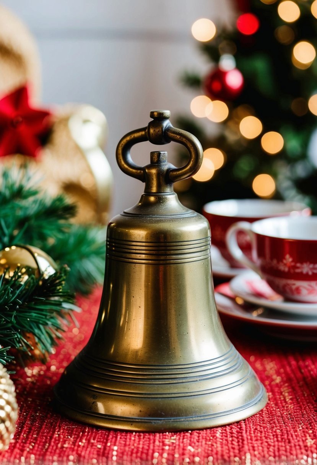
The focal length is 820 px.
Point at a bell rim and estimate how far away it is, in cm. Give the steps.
Position in the image: (163, 421)
Edges: (61, 412), (265, 403)
Size in pixels = sqrt((265 - 61)^2 + (412 - 403)^2) = 204 px
Real size: about 12.2 cm
Depth = focal length * real size / size in pixels = 820 * 12.2 / 204 = 49.0 cm
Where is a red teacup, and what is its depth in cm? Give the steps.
Position in the image: (244, 213)
Edges: (211, 230), (308, 207)
Size in pixels = sqrt((308 - 211)^2 + (230 - 207)^2) = 100 px
Real size: about 9.4 cm
Depth = focal length * real size / size in pixels = 820 * 9.4 / 100 = 77.1 cm
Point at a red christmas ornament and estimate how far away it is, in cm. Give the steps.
Position in the image: (223, 84)
Edges: (204, 88), (243, 80)
Size in pixels = sqrt((243 - 204)^2 + (88 - 80)^2) = 40 px
Real size: about 5.1 cm
Depth = focal length * real size / size in pixels = 820 * 5.1 / 40 = 104.5 cm
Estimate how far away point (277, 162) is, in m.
1.181
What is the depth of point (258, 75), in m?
1.096
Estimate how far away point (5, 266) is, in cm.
55.7
